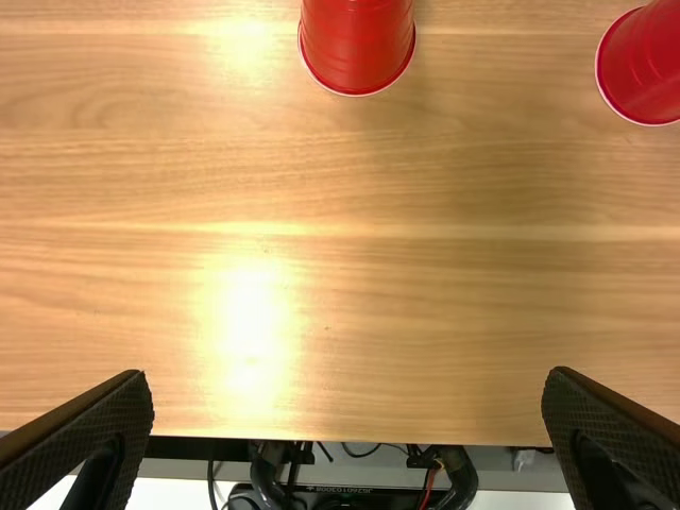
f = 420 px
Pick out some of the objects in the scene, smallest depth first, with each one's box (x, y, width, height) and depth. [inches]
1. red plastic cup: [299, 0, 116, 96], 10.7 in
2. red plastic cup: [596, 0, 84, 125], 11.7 in

